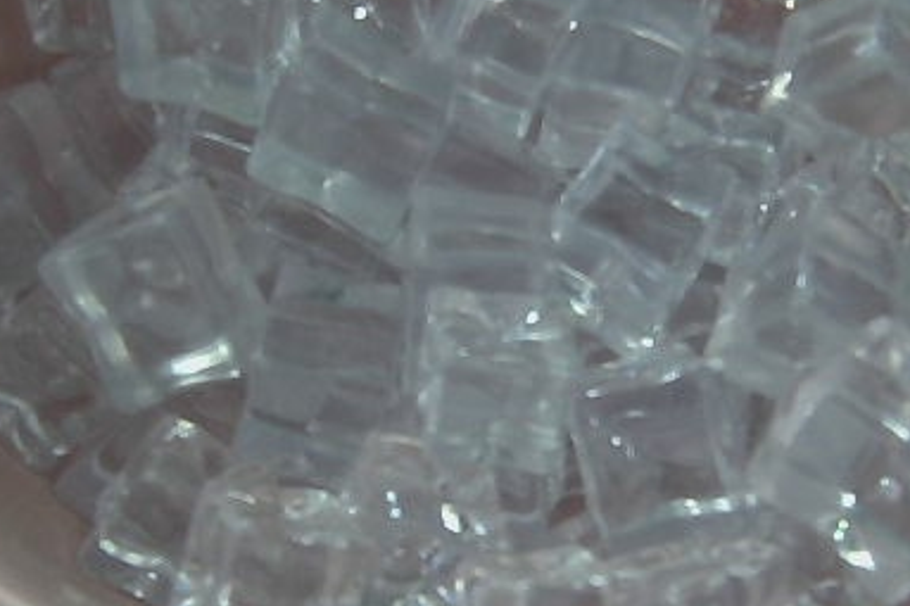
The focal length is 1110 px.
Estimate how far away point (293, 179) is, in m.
0.175
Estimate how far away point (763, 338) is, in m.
0.161
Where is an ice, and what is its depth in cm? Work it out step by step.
Pixel: (153, 283)
Opposite edges: (84, 336), (237, 259)
Apparent span = √((237 − 84)² + (336 − 259)²) = 171 px
Real span ≈ 2.4 cm
Depth = focal length × real span / apparent span = 1110 × 2.4 / 171 = 15.6 cm
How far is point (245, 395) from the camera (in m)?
0.163
